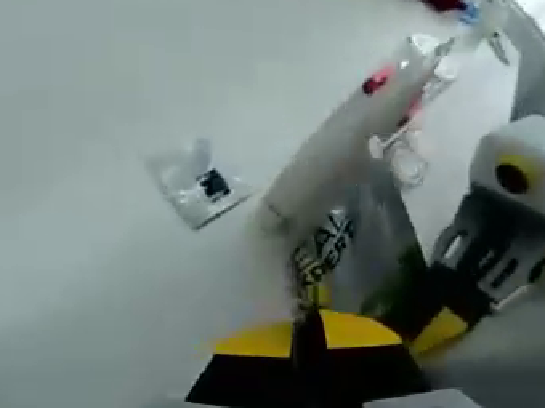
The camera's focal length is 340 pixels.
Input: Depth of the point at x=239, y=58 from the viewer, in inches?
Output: 13.2 in
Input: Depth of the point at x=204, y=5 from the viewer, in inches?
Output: 13.7 in
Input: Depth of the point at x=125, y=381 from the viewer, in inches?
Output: 7.0 in
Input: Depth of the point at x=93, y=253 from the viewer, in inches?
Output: 7.9 in
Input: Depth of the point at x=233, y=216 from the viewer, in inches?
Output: 10.2 in
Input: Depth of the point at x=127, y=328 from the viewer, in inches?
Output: 7.6 in
